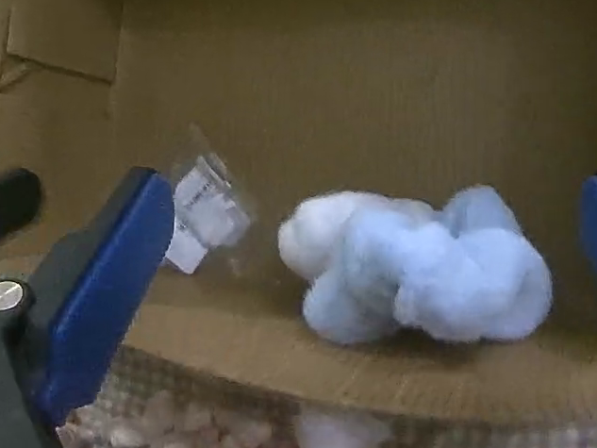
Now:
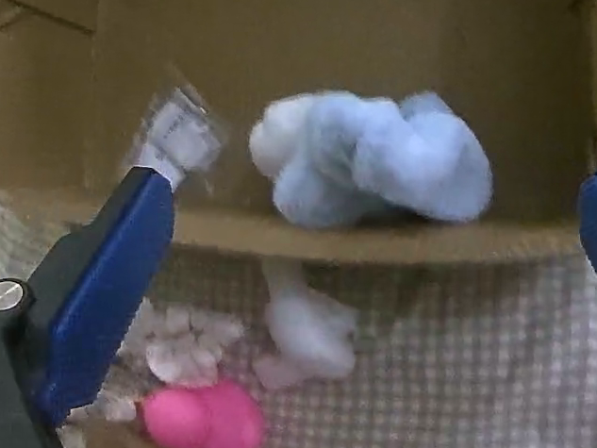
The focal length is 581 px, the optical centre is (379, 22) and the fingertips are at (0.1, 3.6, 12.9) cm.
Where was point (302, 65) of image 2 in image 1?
[340, 139]
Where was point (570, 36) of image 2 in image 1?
out of view
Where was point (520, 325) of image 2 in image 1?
[570, 442]
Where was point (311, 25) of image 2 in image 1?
[351, 93]
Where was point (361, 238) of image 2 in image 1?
[399, 365]
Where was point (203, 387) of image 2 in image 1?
out of view
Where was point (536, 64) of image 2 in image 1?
out of view
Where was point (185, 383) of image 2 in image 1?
out of view
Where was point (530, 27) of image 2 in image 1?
out of view
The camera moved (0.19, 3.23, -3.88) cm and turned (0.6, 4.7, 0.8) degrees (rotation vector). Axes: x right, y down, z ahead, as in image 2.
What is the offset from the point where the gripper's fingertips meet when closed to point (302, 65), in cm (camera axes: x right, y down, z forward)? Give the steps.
Same point in image 1: (340, 139)
Lens distortion: small
Corrected for the turn = (340, 139) rotated by (-0.6, -4.7, -0.8) degrees = (293, 147)
Disparity in y = 147 − 65 = 82 px
Pixels from centre = 147 − 22 = 125 px
Depth = (focal length × move down − pixels from centre × move ahead) / disparity = (581 × 3.23 − 125 × (-3.88)) / 82 = (1876.63 − (-485)) / 82 = 2361.63 / 82 = 28.8 cm
Right of the camera = (x − centre x) × depth / focal length = (302 − 379) × 28.8 / 581 = -3.8 cm
Down from the camera = (y − centre y) × depth / focal length = (65 − 22) × 28.8 / 581 = 2.1 cm
From the fingertips = (right, down, depth) − fingertips = (-3.8, 2.1, 28.8) − (0.1, 3.6, 12.9) = (-3.9, -1.5, 15.9) cm
Would closing now pinch that exact spot? no
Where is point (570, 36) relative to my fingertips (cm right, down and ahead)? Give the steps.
Same point in image 1: out of view, so can't triangulate
Depth ≈ 26.2 cm
Right of the camera ≈ 8.9 cm
Down from the camera ≈ 0.7 cm
From the fingertips = (right, down, depth) − fingertips = (8.9, 0.7, 26.2) − (0.1, 3.6, 12.9) = (8.8, -2.9, 13.3) cm
Would closing now pinch that exact spot? no
